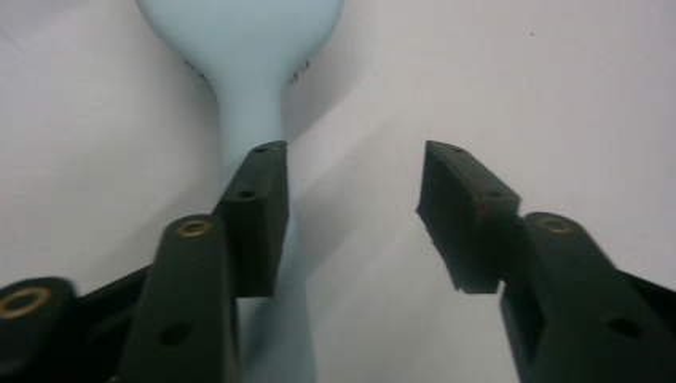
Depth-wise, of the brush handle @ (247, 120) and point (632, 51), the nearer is the brush handle @ (247, 120).
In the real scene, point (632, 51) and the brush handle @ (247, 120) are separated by 21.5 cm, point to point.
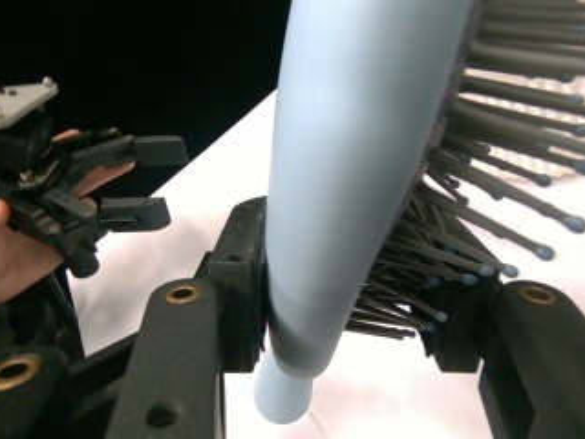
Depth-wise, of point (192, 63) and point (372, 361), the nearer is point (372, 361).
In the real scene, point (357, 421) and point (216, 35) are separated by 109.0 cm, point to point.
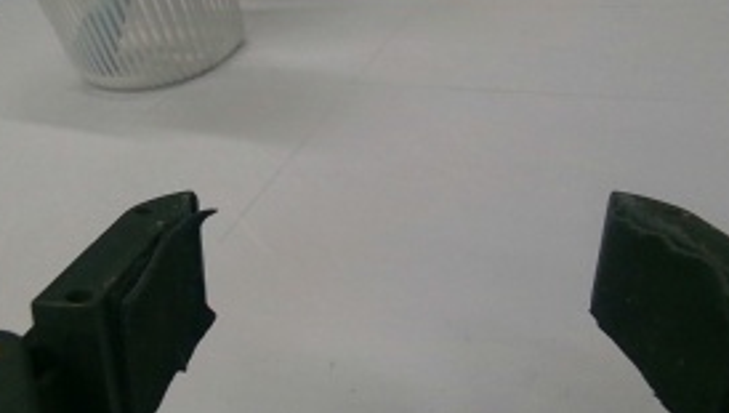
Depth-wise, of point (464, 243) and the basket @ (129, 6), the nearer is point (464, 243).
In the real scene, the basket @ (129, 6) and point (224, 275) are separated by 20.0 cm, point to point.
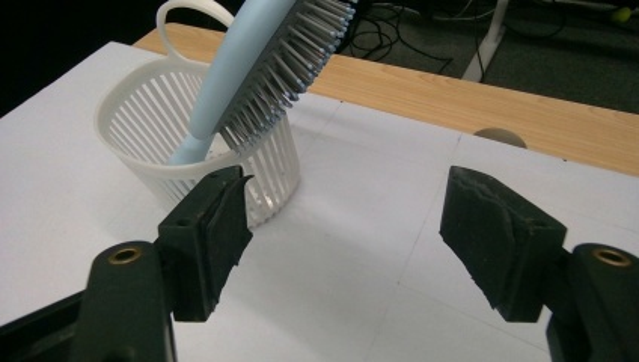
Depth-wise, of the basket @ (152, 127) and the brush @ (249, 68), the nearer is the brush.
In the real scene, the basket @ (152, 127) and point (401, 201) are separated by 21.5 cm, point to point.
